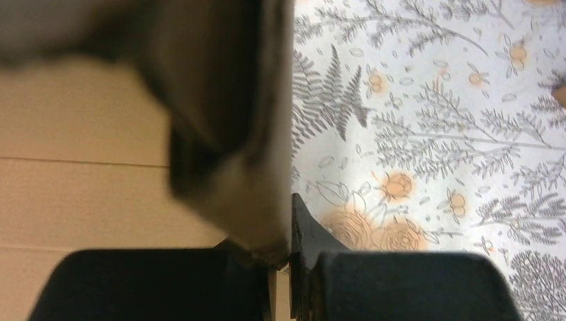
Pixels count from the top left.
Operator: If you stretched a string from pixel (29, 151) straight to pixel (126, 86), how long would it be? Roughly is fine. Write numbers in words.
Robot: eight centimetres
Operator: Depth estimate for pixel (29, 151), please. Roughly is fine. Write numbers in words.
Robot: twenty centimetres
Operator: Please report the distance between the lens and pixel (518, 150). Roughly is fine. Write numbers in words.
Robot: twenty-two centimetres
